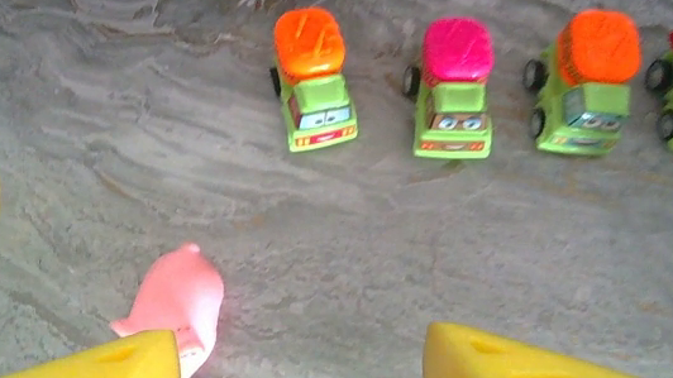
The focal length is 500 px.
How much should the hand move in the plane normal to the approach direction to point right at the orange-topped car at (318, 109)? Roughly is fine.
=> 0.01 meters to the right; 0.01 meters up.
how far do I still have to push forward to be even with the orange-topped car at (318, 109)
Roughly is fine.
=> 0.11 meters.
For alignment with the pink toy at (181, 292), what lateral step should the arm take? Roughly is fine.
=> 0.04 meters to the left.
